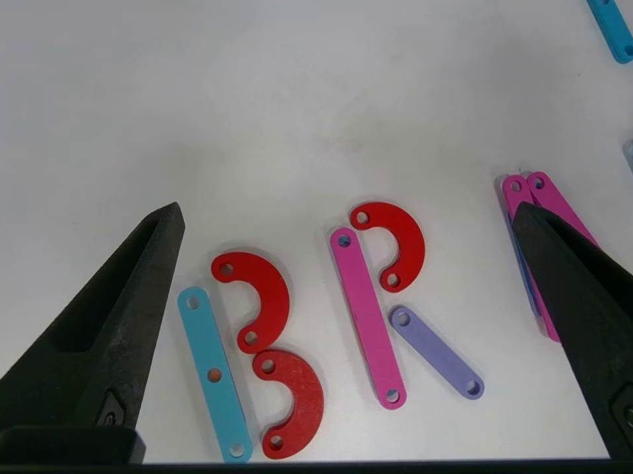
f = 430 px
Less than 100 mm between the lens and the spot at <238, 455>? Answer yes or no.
No
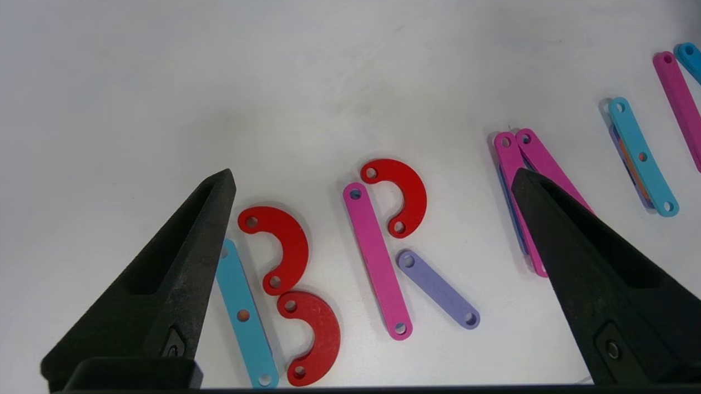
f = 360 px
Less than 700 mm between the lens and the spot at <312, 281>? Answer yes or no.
Yes
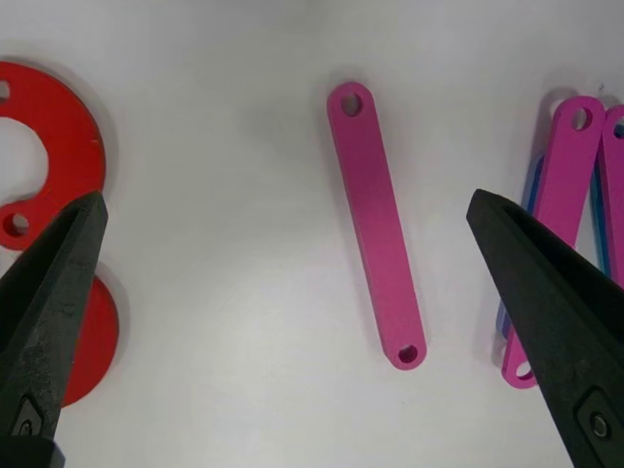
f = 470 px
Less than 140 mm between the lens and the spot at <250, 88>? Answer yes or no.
No
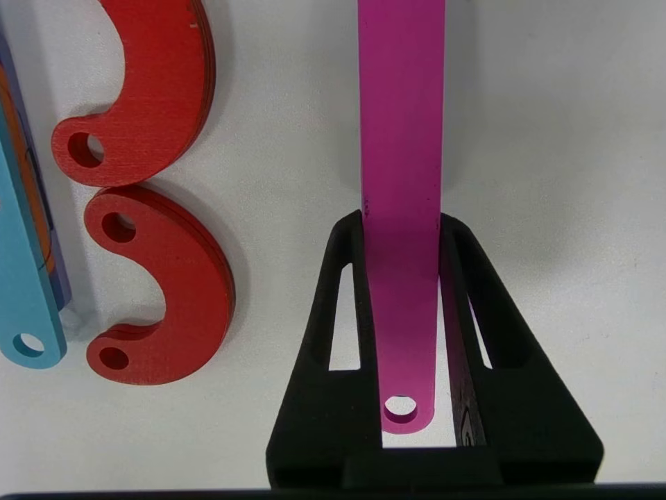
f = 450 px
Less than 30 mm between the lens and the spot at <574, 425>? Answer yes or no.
No
